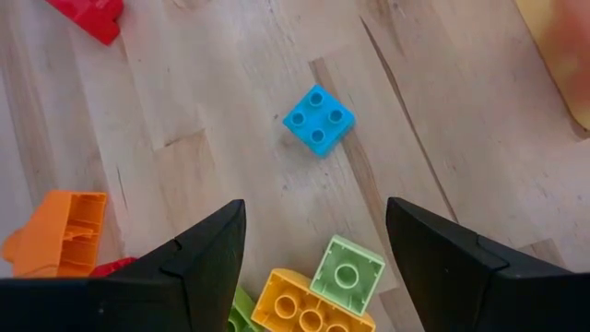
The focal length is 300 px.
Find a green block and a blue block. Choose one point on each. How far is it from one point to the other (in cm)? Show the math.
Green block: at (348, 271), depth ≈ 16.8 cm
Blue block: at (319, 119), depth ≈ 18.1 cm
Gap in the image plane ≈ 8.8 cm
Depth gap = 18.1 - 16.8 = 1.3 cm
Distance = √(gap in the image plane² + depth gap²) = √(8.8² + 1.3²) = 8.9 cm
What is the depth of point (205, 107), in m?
0.221
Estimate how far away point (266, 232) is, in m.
0.201
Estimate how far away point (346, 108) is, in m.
0.198
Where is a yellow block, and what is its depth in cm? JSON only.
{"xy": [300, 309], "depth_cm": 17.3}
